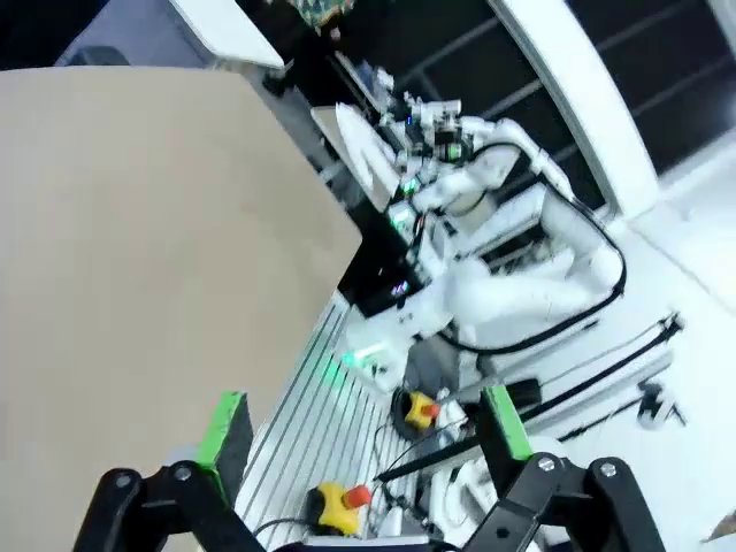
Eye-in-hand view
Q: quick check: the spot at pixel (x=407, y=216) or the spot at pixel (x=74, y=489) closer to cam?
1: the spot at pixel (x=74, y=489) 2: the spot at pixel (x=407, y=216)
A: 1
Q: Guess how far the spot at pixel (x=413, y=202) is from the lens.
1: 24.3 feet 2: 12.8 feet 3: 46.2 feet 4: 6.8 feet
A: 4
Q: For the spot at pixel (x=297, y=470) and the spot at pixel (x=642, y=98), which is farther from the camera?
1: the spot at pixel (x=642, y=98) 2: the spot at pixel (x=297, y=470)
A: 1
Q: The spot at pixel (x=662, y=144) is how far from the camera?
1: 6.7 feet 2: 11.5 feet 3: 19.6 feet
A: 2
